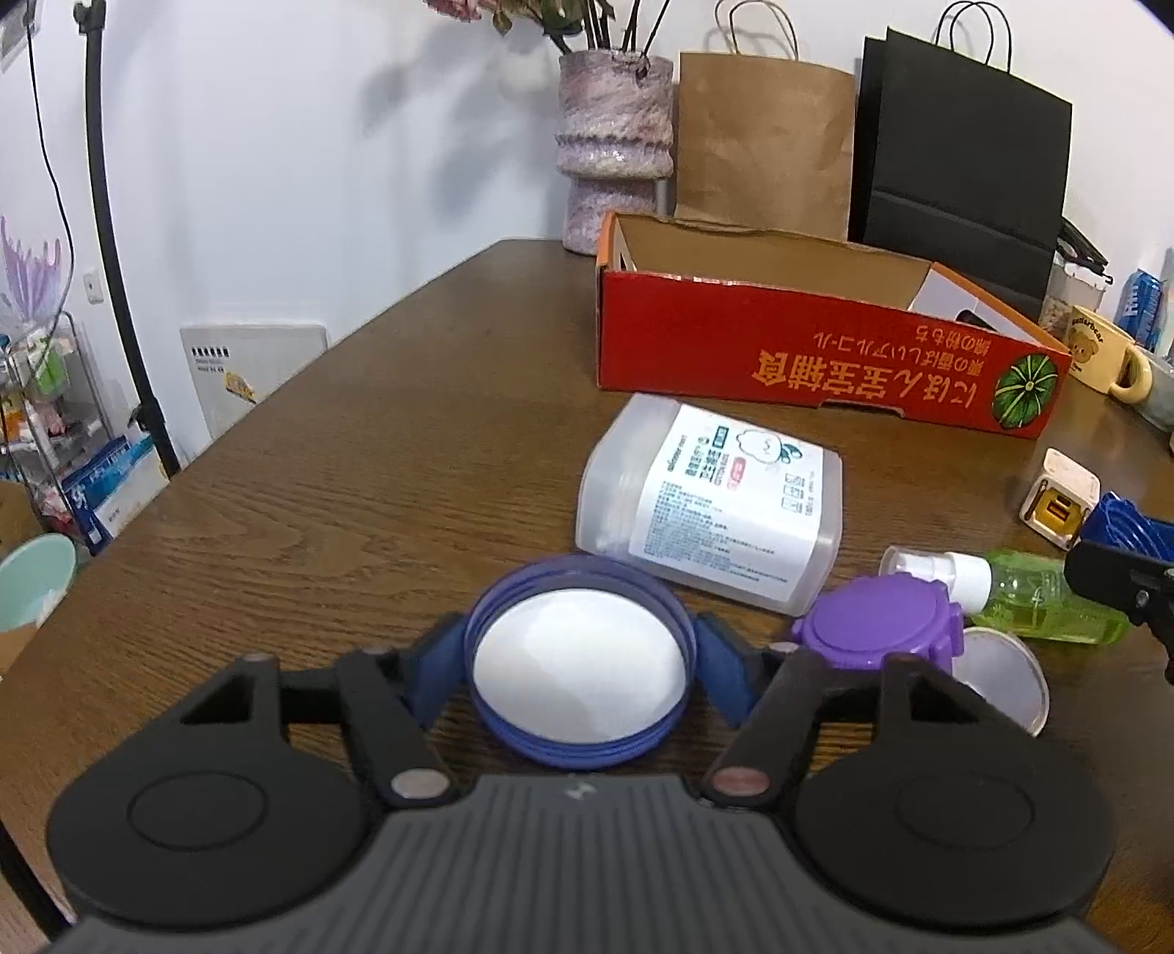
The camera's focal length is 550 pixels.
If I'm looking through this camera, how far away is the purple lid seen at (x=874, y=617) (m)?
0.138 meters
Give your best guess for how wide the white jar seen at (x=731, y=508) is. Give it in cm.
8.2 centimeters
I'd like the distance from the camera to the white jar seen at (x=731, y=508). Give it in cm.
15.8 centimeters
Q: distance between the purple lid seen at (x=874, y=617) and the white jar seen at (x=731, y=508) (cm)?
5.4 centimeters
